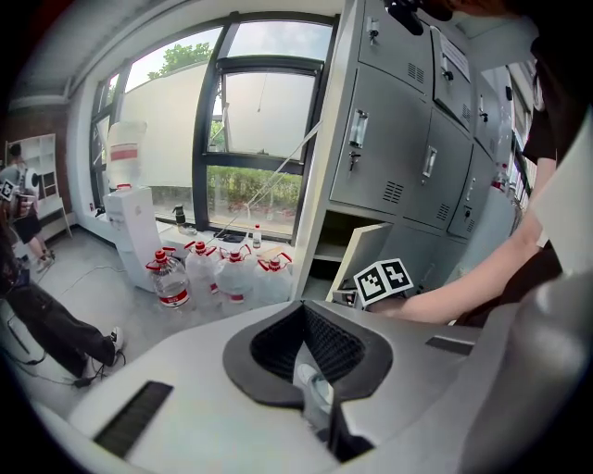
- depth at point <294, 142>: 97.5 centimetres.
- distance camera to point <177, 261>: 74.4 centimetres.
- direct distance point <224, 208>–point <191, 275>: 67.1 centimetres.
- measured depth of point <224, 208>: 120.7 centimetres.
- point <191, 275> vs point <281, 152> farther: Point <281, 152>.
